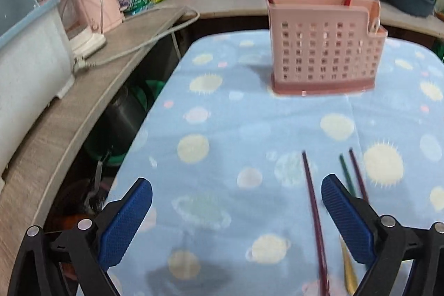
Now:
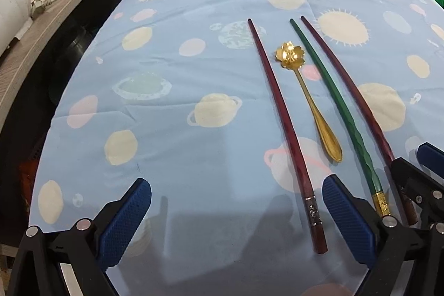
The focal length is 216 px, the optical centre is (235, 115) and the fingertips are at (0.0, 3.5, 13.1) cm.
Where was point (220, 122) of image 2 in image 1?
[272, 260]
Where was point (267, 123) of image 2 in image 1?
[308, 263]
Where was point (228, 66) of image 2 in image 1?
[282, 207]
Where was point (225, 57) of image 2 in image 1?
[279, 195]
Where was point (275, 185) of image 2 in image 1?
out of view
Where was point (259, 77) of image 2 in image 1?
[307, 222]
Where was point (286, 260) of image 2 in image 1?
out of view
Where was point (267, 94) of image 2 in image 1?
[311, 237]
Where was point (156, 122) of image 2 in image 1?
[217, 251]
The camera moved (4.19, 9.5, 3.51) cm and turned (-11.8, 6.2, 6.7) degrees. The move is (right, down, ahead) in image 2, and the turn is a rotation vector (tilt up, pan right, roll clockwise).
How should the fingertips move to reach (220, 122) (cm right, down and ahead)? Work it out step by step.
Same point in image 1: (272, 260)
Lens distortion: too large to triangulate
Depth: about 17.1 cm
Right of the camera = (x - centre x) * depth / focal length = (220 - 235) * 17.1 / 216 = -1.2 cm
Down from the camera = (y - centre y) * depth / focal length = (122 - 115) * 17.1 / 216 = 0.6 cm
From the fingertips = (right, down, depth) - fingertips = (-1.2, 0.6, 17.1) - (0.0, 3.5, 13.1) = (-1.2, -2.9, 4.0) cm
Would closing now pinch that exact spot? no
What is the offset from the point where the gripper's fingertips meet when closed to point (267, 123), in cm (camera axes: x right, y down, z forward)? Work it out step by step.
Same point in image 1: (308, 263)
Lens distortion: too large to triangulate
Depth: about 16.5 cm
Right of the camera = (x - centre x) * depth / focal length = (267 - 235) * 16.5 / 216 = 2.4 cm
Down from the camera = (y - centre y) * depth / focal length = (123 - 115) * 16.5 / 216 = 0.6 cm
From the fingertips = (right, down, depth) - fingertips = (2.4, 0.6, 16.5) - (0.0, 3.5, 13.1) = (2.4, -2.9, 3.4) cm
Would closing now pinch that exact spot? no
